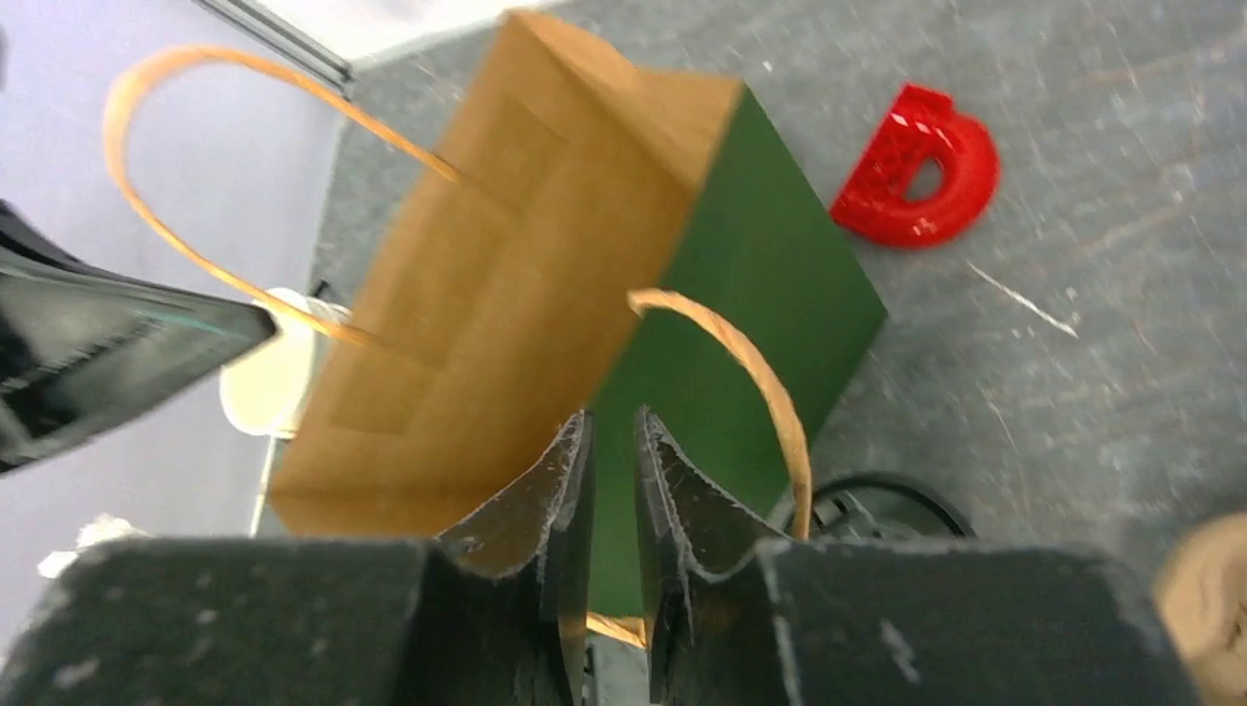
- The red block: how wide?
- That'd be about 0.081 metres.
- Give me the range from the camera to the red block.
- I'd estimate 0.401 metres.
